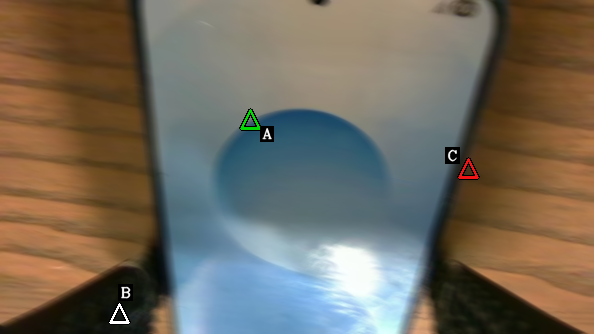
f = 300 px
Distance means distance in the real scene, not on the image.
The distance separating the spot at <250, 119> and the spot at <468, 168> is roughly 5.9 cm.
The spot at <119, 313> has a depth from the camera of 8.0 cm.
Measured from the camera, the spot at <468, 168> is 8.1 cm away.
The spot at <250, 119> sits 6.8 cm from the camera.
